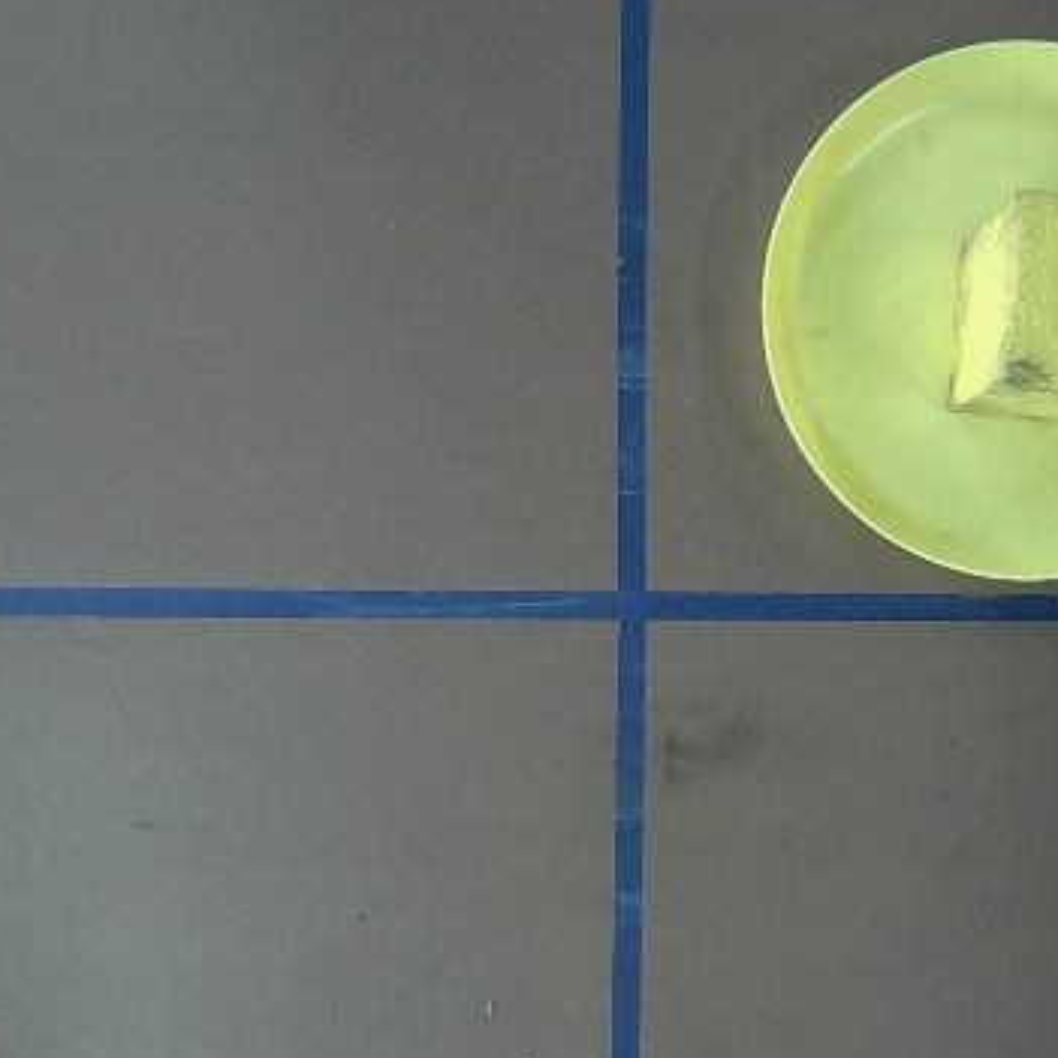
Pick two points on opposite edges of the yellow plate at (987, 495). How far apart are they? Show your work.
Real size ≈ 18.4 cm
Opposite edges: (1024, 43), (1024, 580)
Size in pixels = 580 - 43 = 537 px
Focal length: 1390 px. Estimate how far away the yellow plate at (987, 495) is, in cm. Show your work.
Distance from the camera = focal length × real size / size in pixels = 1390 × 18.4 / 537 = 47.6 cm
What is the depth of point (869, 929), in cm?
49.7
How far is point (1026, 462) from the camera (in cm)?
49.3
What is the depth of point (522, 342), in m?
0.484
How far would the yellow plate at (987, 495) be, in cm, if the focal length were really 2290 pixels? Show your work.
Distance from the camera = focal length × real size / size in pixels = 2290 × 18.4 / 537 = 78.5 cm
